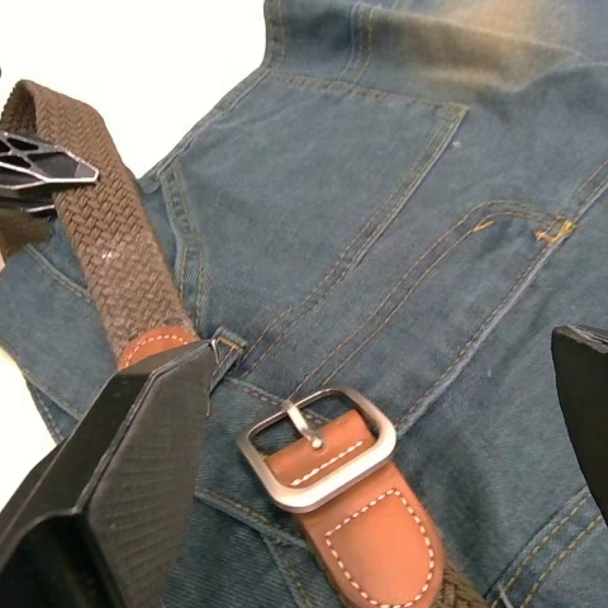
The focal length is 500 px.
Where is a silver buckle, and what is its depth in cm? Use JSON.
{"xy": [293, 499], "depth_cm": 15.2}
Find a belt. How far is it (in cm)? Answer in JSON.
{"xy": [374, 538], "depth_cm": 15.0}
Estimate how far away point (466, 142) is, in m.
0.282
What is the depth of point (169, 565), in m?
0.077
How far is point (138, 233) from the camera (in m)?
0.218
